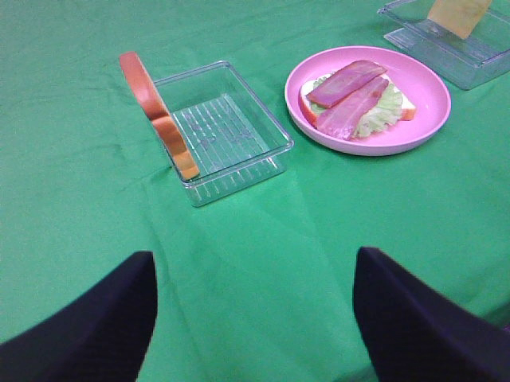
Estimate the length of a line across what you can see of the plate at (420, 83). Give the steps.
Actual size: about 20.7 cm
Edge pixels: (284, 91), (450, 110)
Size in the image = sqrt((450 - 284)^2 + (110 - 91)^2) = 167 px
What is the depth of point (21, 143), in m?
0.526
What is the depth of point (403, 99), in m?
0.517
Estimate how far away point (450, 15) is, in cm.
65.3
